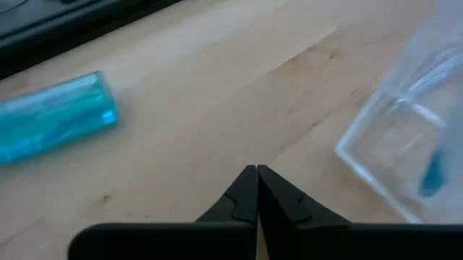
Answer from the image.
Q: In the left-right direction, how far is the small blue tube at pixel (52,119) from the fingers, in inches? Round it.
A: My estimate is 4 in left.
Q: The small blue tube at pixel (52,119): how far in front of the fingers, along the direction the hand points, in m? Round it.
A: 0.02 m ahead.
